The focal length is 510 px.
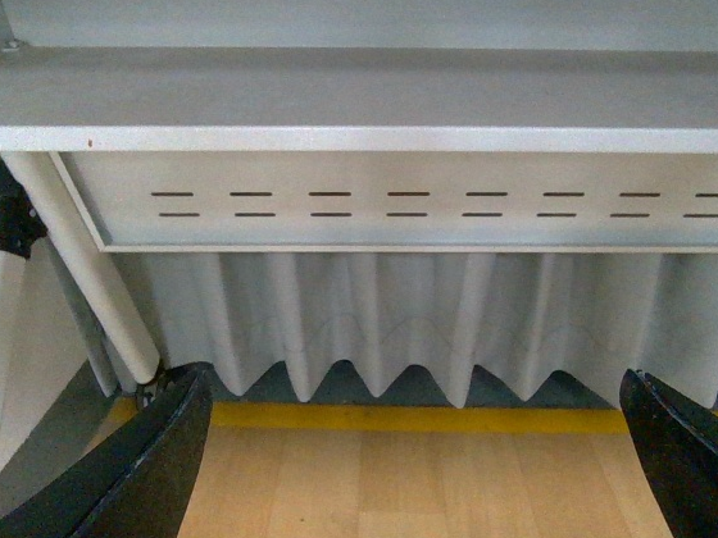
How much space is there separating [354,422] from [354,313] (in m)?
0.208

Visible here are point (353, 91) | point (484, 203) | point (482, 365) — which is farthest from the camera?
point (482, 365)

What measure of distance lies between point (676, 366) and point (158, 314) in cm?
74.5

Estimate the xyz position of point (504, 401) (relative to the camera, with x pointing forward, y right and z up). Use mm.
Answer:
(867, 247, -225)

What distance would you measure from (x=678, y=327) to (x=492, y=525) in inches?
14.60

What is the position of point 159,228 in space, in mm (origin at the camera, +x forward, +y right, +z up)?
(554, -216, 44)

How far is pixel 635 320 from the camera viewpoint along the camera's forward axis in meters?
0.659

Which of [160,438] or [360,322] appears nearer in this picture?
[160,438]

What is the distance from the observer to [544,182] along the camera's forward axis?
52.4 cm

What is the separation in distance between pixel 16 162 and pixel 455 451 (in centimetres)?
67.8

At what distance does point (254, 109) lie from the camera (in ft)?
1.409

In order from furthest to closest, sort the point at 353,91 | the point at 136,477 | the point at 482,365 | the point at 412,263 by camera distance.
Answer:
the point at 482,365 > the point at 412,263 > the point at 353,91 > the point at 136,477

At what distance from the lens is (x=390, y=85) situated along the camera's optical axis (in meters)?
0.470

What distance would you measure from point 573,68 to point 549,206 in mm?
143

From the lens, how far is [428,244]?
591 mm

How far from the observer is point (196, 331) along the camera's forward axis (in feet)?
2.512

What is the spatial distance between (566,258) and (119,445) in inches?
27.43

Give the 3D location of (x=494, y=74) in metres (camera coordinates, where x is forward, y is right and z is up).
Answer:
(0.498, 0.133, 0.191)

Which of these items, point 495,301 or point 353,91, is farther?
point 495,301

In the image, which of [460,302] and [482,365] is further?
[482,365]

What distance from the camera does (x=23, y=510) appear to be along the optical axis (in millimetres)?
64

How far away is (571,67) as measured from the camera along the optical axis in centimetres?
52.1

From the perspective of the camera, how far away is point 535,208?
549 millimetres
